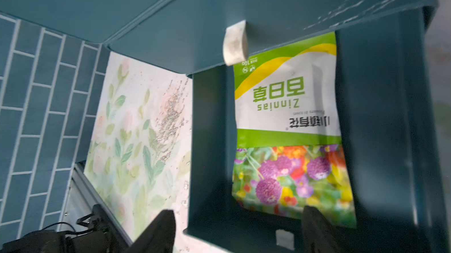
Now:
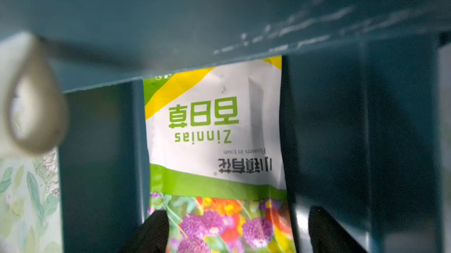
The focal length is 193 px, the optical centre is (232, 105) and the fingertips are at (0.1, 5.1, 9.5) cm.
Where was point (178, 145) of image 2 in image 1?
[259, 112]
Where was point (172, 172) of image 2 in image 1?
[254, 131]
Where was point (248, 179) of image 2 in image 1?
[312, 130]
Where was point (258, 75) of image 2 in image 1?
[319, 61]
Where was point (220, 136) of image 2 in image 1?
[291, 103]
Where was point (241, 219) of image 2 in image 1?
[306, 160]
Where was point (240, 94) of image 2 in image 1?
[306, 74]
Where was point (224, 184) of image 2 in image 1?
[293, 135]
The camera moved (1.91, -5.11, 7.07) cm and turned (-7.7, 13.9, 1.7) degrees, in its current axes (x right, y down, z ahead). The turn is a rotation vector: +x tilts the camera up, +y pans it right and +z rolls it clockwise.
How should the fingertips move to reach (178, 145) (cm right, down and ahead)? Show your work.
Match in image 1: (259, 112)
Lens distortion: small
Corrected for the turn = (259, 112) rotated by (7.7, -13.9, -1.7) degrees = (212, 86)
Parallax in y = 86 − 145 = -59 px
Pixels from centre = 86 − 105 = -19 px
Depth = (focal length × move down − pixels from centre × move ahead) ÷ parallax = (193 × (-5.11) − (-19) × 7.07) ÷ (-59) = (-986.23 − (-134.33)) ÷ (-59) = -851.9 ÷ (-59) = 14.4 cm
Right of the camera ≈ -4.1 cm
Down from the camera ≈ 2.8 cm
Offset = (right, down, depth) − fingertips = (-4.1, 2.8, 14.4) − (0.1, 5.1, 9.5) = (-4.2, -2.3, 4.9) cm
Between the fingers? no
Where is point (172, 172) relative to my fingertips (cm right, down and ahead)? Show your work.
Match in image 1: (254, 131)
Lens distortion: small
Corrected for the turn = (254, 131) rotated by (7.7, -13.9, -1.7) degrees = (207, 105)
Parallax in y = 105 − 172 = -67 px
Pixels from centre = 105 − 105 = 0 px
Depth = (focal length × move down − pixels from centre × move ahead) ÷ parallax = (193 × (-5.11) − 0 × 7.07) ÷ (-67) = (-986.23 − 0) ÷ (-67) = -986.23 ÷ (-67) = 14.7 cm
Right of the camera ≈ -4.6 cm
Down from the camera ≈ 4.7 cm
Offset = (right, down, depth) − fingertips = (-4.6, 4.7, 14.7) − (0.1, 5.1, 9.5) = (-4.7, -0.4, 5.2) cm
Between the fingers? no
